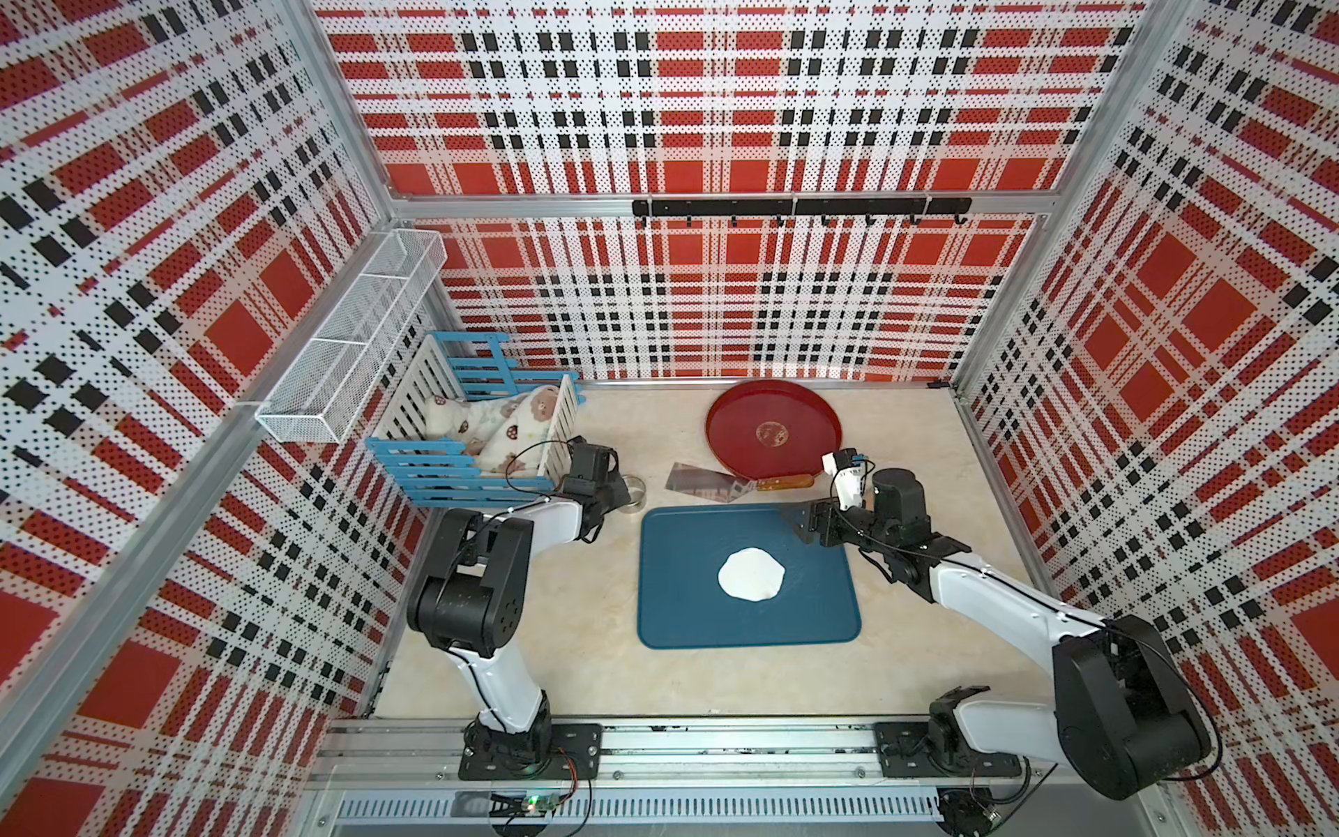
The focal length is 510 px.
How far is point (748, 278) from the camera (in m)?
1.078
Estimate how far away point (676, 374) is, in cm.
128.3
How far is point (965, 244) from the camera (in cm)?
100.1
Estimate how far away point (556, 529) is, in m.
0.655
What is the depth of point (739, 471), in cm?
105.1
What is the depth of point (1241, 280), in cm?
63.0
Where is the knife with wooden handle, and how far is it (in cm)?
(727, 487), 105.3 cm
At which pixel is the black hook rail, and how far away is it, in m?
(912, 208), 0.905 m
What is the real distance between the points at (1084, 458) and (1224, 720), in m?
0.400
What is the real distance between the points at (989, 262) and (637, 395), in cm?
80.1
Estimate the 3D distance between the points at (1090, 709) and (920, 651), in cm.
45.3
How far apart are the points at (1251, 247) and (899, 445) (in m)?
0.608
